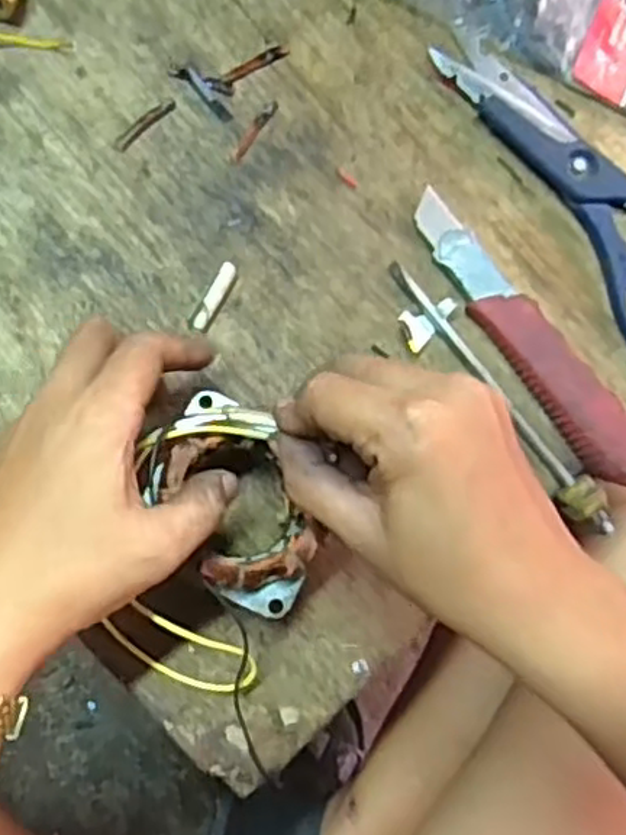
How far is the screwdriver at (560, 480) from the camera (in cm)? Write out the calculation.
Opposite edges: (391, 275), (612, 530)
Physical span across the view ≈ 15.6 cm
Apparent span = √((612 − 391)² + (530 − 275)²) = 337 px
Focal length ≈ 890 px
Distance from the camera = focal length × physical span / apparent span = 890 × 15.6 / 337 = 41.2 cm
